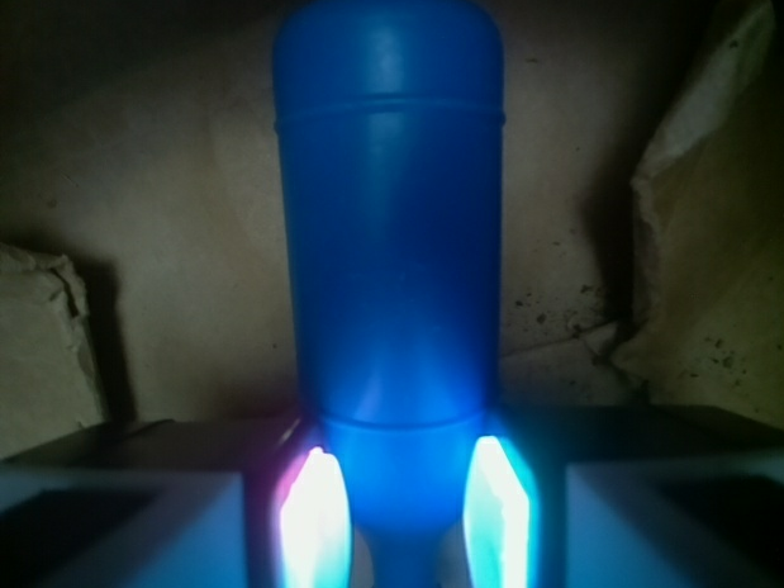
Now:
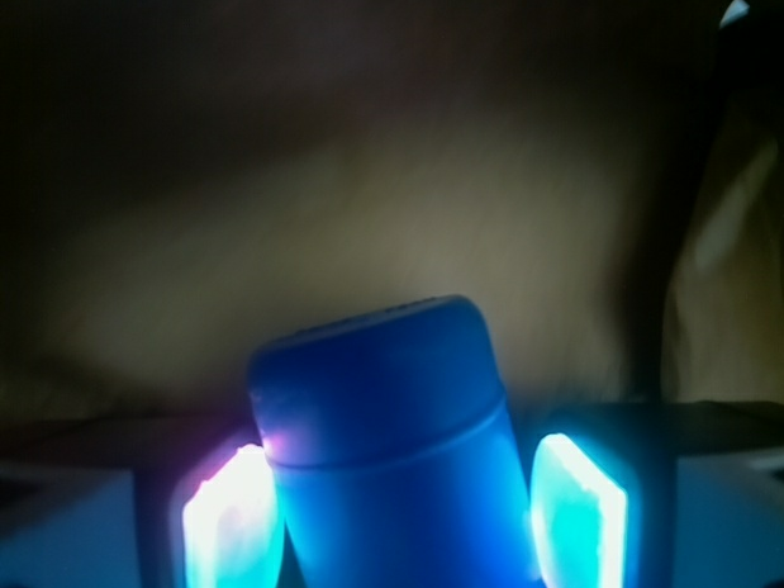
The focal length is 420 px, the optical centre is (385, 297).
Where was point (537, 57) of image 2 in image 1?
out of view
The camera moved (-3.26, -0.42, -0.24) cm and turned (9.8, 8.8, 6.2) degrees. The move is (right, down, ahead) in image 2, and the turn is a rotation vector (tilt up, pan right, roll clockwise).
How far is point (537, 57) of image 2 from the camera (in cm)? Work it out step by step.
In image 1: out of view, so can't triangulate
Depth: about 9.0 cm
